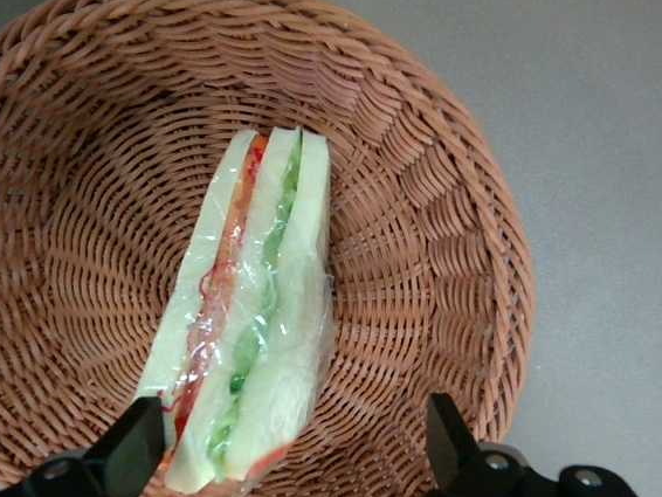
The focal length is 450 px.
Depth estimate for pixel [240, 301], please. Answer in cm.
16.2
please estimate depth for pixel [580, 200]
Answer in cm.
23.4
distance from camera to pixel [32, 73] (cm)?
19.8
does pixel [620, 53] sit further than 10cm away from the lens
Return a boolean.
true
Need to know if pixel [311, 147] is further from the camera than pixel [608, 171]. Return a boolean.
false
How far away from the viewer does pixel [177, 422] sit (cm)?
15.0
